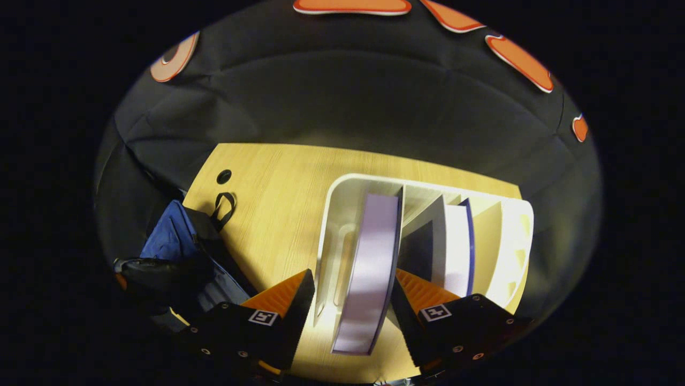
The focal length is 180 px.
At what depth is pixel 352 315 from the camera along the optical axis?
91mm

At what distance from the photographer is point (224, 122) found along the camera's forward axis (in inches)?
12.33

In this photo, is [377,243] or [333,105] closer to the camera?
[377,243]

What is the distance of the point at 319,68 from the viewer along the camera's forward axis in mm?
164

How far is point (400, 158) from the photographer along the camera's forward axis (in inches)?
17.13

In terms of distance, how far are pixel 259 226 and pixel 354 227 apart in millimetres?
208

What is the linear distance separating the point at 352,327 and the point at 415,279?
0.063 m

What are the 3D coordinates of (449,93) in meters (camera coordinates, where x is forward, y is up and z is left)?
(0.161, 0.163, -0.147)

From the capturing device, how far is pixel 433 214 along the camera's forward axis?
140mm

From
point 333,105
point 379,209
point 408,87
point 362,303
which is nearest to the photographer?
point 362,303

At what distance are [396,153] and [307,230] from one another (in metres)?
0.300

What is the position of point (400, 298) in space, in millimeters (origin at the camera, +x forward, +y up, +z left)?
(94, -79, -39)

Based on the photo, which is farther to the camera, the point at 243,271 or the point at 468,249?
the point at 243,271

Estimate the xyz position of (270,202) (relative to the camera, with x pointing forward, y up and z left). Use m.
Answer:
(0.371, -0.015, 0.169)

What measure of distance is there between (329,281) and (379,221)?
0.740 feet

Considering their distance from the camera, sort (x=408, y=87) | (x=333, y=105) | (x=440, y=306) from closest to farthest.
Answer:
(x=440, y=306)
(x=408, y=87)
(x=333, y=105)

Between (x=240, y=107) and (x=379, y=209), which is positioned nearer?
(x=379, y=209)

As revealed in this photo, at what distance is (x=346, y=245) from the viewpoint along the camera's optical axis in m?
0.309

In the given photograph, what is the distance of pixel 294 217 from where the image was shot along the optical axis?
358 mm

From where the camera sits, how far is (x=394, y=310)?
0.094 metres

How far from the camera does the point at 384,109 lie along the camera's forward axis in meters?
0.240

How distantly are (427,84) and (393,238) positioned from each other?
0.220 meters

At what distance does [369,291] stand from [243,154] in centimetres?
50.6
